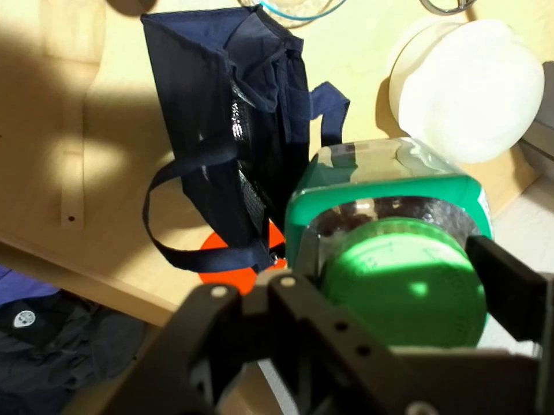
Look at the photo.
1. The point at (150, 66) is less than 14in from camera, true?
No
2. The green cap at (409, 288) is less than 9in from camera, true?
Yes
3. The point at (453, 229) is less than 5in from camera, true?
No
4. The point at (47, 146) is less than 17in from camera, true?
No
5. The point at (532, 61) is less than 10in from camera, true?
No
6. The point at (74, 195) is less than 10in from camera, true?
No
